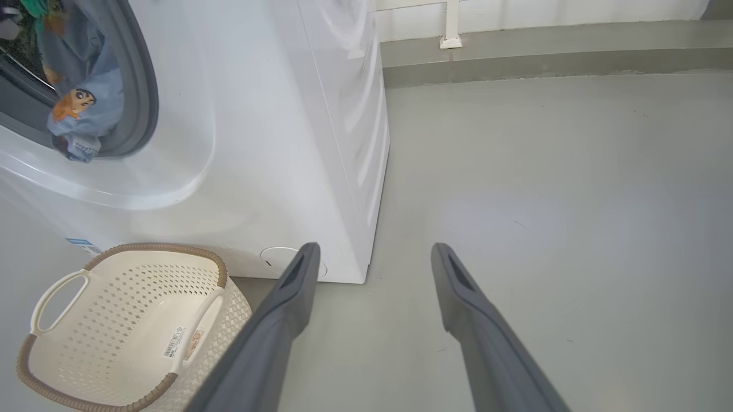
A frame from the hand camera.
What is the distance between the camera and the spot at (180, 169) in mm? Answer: 333
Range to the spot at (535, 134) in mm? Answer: 654
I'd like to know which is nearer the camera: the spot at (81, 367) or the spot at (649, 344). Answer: spot at (649, 344)
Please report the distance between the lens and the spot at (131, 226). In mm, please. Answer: 425
